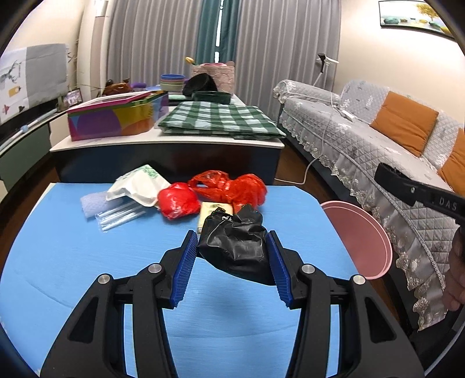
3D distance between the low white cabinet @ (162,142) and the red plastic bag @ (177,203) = 12.5 cm
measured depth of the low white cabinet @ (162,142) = 31.6 cm
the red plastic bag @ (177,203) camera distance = 28.2 cm
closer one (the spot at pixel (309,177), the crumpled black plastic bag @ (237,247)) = the crumpled black plastic bag @ (237,247)
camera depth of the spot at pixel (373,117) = 108.7 cm
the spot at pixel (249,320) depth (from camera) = 17.2 cm
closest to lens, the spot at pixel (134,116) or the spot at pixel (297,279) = the spot at pixel (297,279)
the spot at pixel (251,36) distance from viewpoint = 148.1 cm
